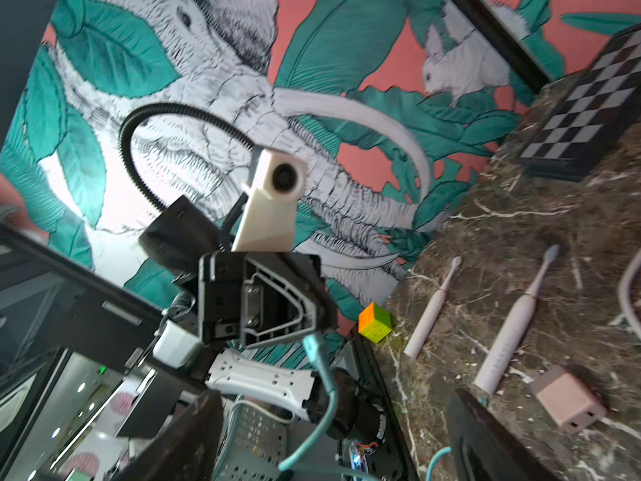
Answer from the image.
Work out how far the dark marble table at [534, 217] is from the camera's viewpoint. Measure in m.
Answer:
0.438m
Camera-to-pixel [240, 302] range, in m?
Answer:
0.205m
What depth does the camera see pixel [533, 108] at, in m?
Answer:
0.603m
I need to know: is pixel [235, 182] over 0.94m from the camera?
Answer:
No
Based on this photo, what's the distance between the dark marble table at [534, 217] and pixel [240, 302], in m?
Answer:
0.487m
